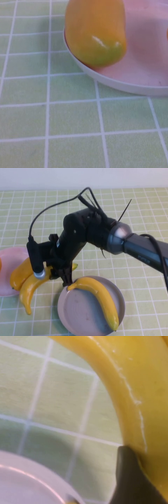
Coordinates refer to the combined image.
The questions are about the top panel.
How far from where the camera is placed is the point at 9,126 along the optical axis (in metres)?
0.273

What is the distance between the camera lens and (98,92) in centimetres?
30.0

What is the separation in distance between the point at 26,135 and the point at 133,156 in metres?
0.091

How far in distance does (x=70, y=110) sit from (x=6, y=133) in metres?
0.060

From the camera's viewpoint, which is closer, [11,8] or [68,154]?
[68,154]

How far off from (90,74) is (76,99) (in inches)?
1.16

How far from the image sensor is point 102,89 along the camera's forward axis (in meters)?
0.304

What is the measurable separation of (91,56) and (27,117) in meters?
0.082

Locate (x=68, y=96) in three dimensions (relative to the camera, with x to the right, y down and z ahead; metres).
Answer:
(-0.015, 0.013, 0.297)

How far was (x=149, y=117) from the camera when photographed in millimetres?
276

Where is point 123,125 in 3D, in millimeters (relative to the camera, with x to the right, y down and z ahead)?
(34, 36, 271)

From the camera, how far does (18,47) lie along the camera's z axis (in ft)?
1.175

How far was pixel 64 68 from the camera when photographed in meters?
0.329

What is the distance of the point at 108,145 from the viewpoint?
0.841ft

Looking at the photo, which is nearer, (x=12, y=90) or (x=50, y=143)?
(x=50, y=143)

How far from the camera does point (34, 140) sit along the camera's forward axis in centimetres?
26.1

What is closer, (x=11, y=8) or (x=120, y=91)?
(x=120, y=91)
